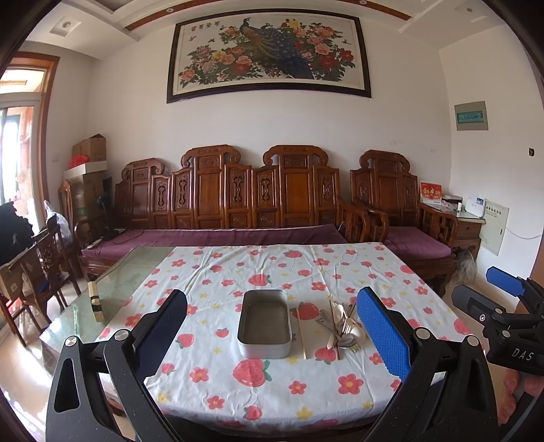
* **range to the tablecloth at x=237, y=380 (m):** 0.35
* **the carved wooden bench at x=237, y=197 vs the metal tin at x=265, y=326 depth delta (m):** 1.12
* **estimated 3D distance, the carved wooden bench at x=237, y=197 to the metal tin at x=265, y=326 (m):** 1.26
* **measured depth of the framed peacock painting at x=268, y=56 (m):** 1.32
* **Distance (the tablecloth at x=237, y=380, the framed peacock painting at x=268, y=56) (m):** 2.04
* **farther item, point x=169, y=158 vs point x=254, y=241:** point x=169, y=158
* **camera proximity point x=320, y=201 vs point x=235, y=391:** point x=235, y=391
